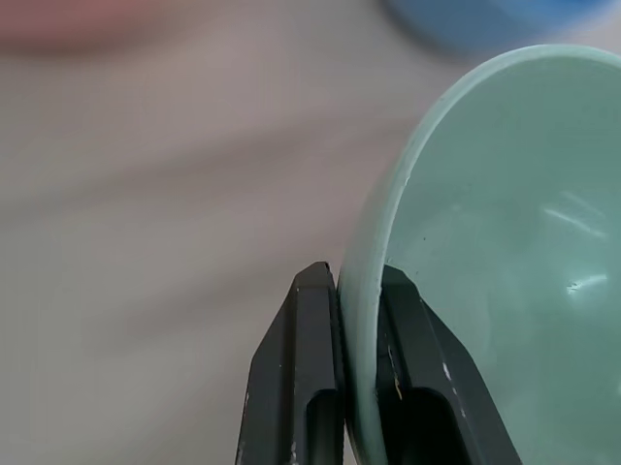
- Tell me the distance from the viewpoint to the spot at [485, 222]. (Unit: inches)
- 5 inches from the camera.
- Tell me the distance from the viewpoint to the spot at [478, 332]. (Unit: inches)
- 5 inches from the camera.
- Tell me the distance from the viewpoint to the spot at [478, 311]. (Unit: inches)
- 5 inches from the camera.
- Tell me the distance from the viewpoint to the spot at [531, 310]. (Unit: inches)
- 5 inches from the camera.
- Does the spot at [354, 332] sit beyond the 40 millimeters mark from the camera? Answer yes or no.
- yes
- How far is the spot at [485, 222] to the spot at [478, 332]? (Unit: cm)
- Around 4 centimeters.
